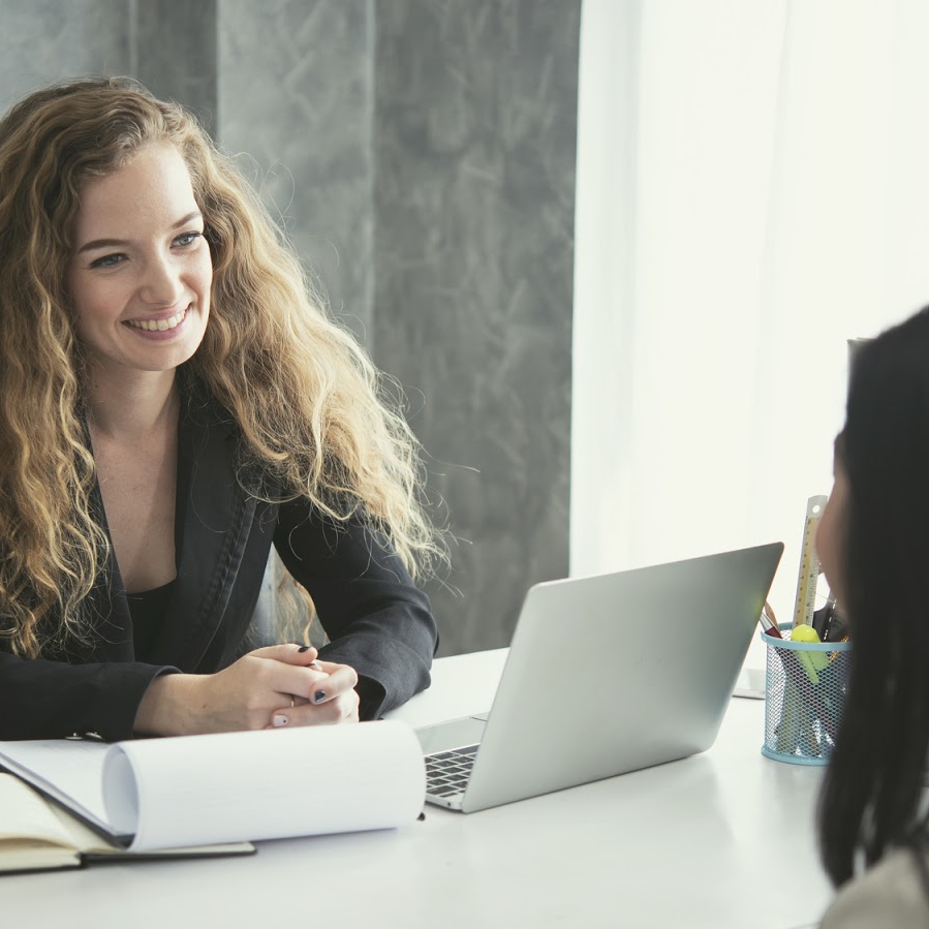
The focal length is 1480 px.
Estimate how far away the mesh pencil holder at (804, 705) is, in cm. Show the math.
Opposite edges: (804, 643), (804, 765)
Physical size ≈ 11.2 cm
Size in the image = 765 - 643 = 122 px
Distance from the camera = focal length × physical size / size in the image = 1480 × 11.2 / 122 = 135.9 cm
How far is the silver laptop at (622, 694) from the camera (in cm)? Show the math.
Opposite edges: (428, 801), (782, 545)
Physical size ≈ 37.1 cm
Size in the image = √((782 - 428)² + (801 - 545)²) = 437 px
Distance from the camera = focal length × physical size / size in the image = 1480 × 37.1 / 437 = 125.6 cm
